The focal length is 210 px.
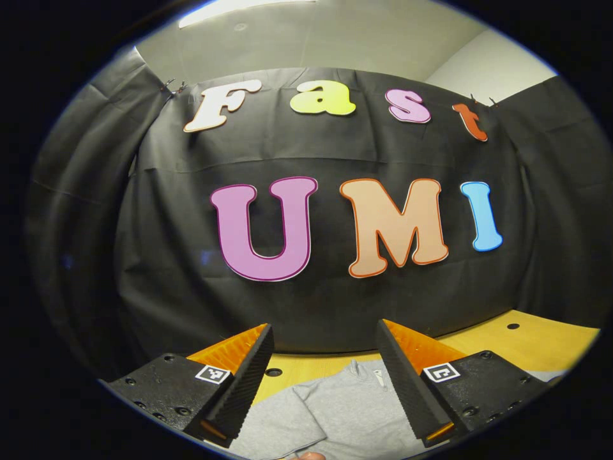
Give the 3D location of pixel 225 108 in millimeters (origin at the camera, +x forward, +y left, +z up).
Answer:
(651, 343, 556)

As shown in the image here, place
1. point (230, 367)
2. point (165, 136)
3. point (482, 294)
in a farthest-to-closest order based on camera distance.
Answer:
point (165, 136), point (482, 294), point (230, 367)

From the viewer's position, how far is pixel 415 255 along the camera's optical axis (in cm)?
53.6

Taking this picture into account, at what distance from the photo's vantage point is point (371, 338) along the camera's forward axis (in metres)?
0.536

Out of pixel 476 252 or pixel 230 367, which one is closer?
pixel 230 367

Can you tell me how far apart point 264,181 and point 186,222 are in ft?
0.967

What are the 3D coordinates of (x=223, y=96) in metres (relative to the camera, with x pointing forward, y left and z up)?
(0.665, 0.385, 0.662)

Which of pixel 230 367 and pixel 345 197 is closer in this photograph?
pixel 230 367

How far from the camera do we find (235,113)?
643 millimetres

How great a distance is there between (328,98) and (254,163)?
423 mm

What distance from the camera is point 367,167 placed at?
595 millimetres

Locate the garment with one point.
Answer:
[351, 409]

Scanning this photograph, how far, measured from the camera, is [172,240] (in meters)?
0.568

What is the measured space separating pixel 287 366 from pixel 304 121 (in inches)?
36.04

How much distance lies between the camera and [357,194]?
0.573 m

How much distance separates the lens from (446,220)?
1.783 ft

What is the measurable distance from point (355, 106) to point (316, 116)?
0.543ft

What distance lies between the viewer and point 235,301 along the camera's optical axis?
0.561 meters

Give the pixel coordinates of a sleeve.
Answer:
[281, 425]
